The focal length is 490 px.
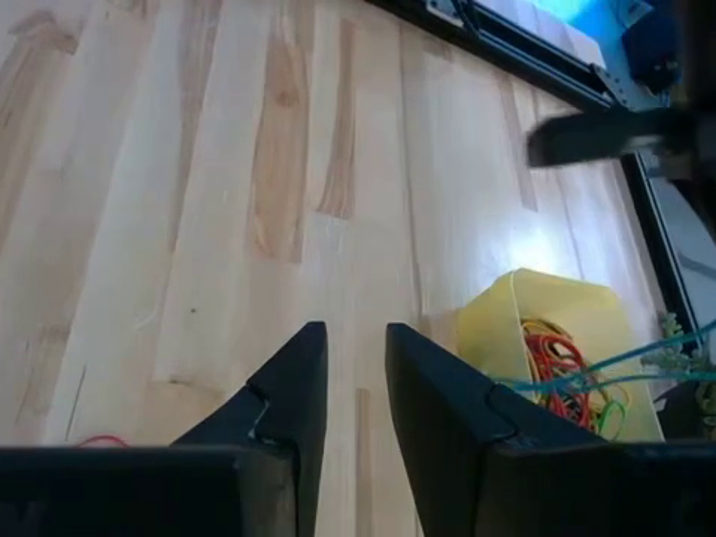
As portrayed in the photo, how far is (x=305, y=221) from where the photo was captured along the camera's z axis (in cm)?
35.9

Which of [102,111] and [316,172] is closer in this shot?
[102,111]

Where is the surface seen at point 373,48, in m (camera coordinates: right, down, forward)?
(0.015, -0.221, 0.488)

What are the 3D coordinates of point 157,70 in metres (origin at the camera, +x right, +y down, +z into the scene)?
(-0.147, -0.145, 0.343)

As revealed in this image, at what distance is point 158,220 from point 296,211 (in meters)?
0.100

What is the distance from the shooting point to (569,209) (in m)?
0.551

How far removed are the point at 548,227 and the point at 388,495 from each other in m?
0.330

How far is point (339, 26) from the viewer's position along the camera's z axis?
0.474m

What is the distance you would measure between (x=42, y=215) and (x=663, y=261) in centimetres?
62.6

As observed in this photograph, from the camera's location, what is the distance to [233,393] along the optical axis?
282mm

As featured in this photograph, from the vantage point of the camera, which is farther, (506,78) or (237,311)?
(506,78)

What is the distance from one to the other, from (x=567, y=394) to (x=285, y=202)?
252 mm

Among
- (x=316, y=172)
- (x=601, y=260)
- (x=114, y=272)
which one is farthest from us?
(x=601, y=260)

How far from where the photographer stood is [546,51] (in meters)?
0.643

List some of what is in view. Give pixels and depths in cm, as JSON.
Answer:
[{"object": "bin", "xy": [548, 351], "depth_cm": 39.3}]

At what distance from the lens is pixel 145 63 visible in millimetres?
340

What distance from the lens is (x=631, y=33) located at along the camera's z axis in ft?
10.779

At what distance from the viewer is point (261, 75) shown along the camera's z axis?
39.5cm
